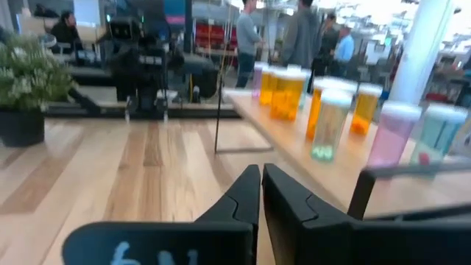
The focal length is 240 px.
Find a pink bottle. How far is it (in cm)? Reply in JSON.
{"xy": [399, 117], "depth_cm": 18.7}
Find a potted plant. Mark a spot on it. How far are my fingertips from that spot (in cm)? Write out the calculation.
Where the fingertips would meet: pixel (261, 175), depth ≈ 10.9 cm
Potted plant: pixel (37, 82), depth ≈ 42.8 cm
Forward = object depth − fingertip depth = 42.8 − 10.9 = 31.9 cm
Right of the fingertips ≈ -37.7 cm
Down from the fingertips ≈ -11.4 cm
Straight-line distance = √(forward² + right² + down²) = √(31.9² + (-37.7)² + (-11.4)²) = 50.7 cm
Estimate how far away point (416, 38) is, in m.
3.95
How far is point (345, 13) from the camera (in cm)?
373.8
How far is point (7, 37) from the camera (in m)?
0.43
